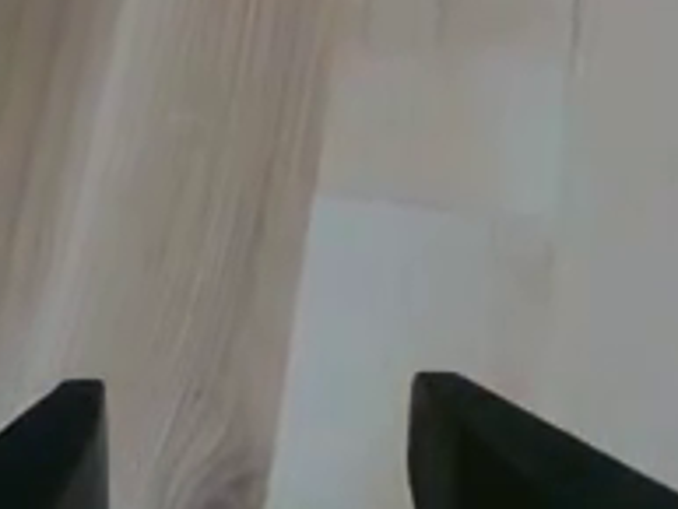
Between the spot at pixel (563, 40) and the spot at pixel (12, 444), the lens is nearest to the spot at pixel (12, 444).
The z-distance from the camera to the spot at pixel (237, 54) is 22.3 centimetres.
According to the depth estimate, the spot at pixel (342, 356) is 20.6 centimetres from the camera.
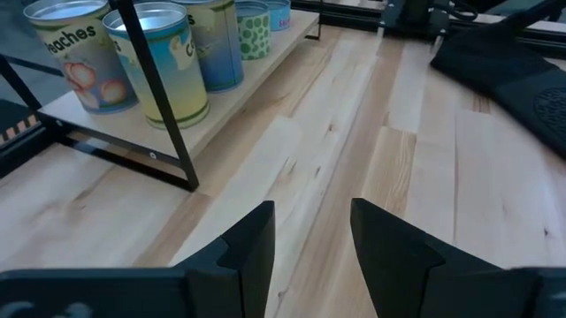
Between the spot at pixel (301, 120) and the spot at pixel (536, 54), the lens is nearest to the spot at pixel (301, 120).
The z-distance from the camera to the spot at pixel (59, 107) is 31.6 centimetres.
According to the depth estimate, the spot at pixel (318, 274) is 23.3 centimetres from the camera.
